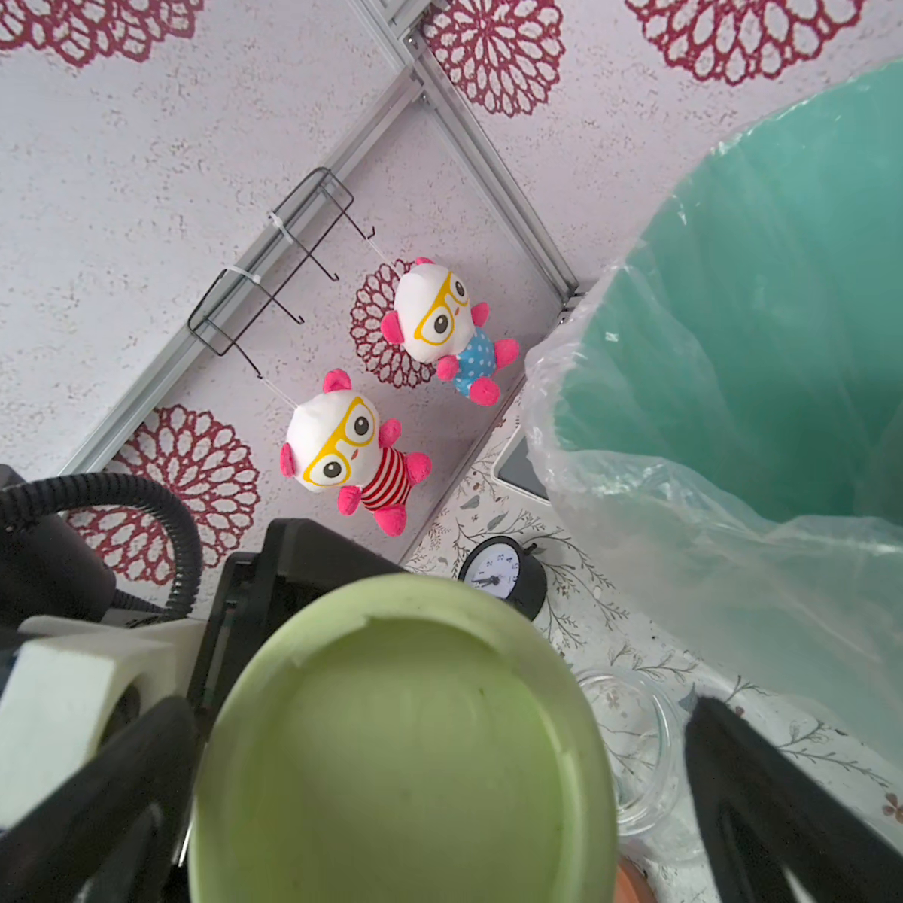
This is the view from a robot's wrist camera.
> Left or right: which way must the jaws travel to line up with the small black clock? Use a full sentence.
To grasp the small black clock, the jaws have to slide right.
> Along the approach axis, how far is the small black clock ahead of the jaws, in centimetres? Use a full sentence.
Looking down the gripper's axis, the fingertips are behind the small black clock by 34.1 cm.
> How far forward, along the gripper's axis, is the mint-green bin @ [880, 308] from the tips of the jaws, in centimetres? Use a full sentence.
The remaining forward travel before the fingers are even with the mint-green bin @ [880, 308] is 21.1 cm.
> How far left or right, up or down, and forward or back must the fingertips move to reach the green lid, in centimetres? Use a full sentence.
Seen from the gripper's frame, the fingertips reach the green lid by moving 0.7 cm to the left, 0.2 cm down and 0.5 cm back.
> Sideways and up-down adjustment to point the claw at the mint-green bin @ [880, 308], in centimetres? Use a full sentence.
Along its own axes, the gripper should go toward the mint-green bin @ [880, 308] by 23.4 cm to the right and 2.7 cm up.
